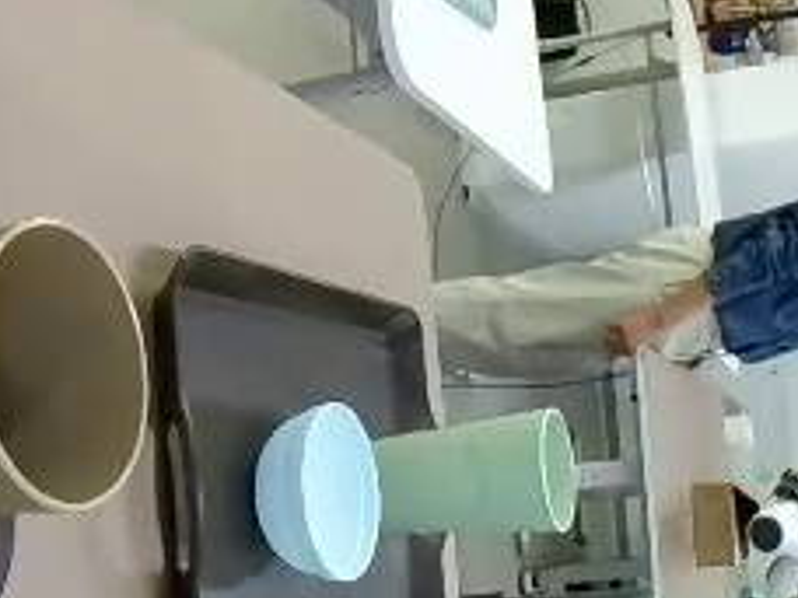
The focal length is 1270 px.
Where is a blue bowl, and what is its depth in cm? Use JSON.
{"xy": [316, 494], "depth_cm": 75.6}
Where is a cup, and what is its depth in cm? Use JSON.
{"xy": [488, 477], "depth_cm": 85.7}
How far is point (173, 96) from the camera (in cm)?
75.6
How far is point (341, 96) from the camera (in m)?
1.454
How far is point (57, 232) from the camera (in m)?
0.368
